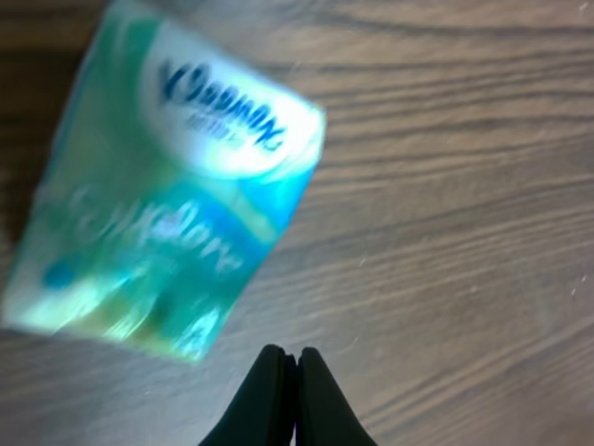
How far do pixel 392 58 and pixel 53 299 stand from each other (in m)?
0.112

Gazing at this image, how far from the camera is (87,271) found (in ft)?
0.269

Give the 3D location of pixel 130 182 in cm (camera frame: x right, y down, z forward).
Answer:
(-3.2, -0.8, 7.7)

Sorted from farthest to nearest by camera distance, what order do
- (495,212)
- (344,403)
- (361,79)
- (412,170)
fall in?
1. (495,212)
2. (412,170)
3. (361,79)
4. (344,403)

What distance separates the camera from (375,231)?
14.9cm

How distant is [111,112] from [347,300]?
0.112 meters

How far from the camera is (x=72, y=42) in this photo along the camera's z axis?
0.303 feet

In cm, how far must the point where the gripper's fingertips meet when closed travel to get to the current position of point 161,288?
3.4

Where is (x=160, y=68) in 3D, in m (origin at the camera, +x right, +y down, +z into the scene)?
(-0.025, -0.028, 0.073)

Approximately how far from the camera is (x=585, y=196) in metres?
0.185

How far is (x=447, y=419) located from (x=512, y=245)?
0.107 meters

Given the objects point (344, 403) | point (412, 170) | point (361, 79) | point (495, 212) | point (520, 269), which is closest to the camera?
point (344, 403)

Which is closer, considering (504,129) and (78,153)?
(78,153)

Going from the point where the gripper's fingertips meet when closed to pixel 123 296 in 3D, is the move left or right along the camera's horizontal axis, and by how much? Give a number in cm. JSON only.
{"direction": "left", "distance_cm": 3.5}

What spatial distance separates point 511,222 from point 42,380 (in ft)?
0.613

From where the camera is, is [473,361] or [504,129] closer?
[504,129]

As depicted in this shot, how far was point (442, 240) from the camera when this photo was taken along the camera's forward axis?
163mm

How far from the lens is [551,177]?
0.171m

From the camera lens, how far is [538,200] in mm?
175

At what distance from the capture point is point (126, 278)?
0.084m

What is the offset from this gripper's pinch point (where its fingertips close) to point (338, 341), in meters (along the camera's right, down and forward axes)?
(0.020, 0.015, 0.071)

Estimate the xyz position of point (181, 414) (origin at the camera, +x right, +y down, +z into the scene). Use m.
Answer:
(-0.044, 0.073, 0.152)

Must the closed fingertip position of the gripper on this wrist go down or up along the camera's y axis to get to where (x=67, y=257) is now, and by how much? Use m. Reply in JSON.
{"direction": "up", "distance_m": 0.027}

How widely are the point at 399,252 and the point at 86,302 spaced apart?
11.2cm

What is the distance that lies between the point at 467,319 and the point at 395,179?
0.297 feet

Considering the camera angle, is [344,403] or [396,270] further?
[396,270]

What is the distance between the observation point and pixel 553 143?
0.536 ft
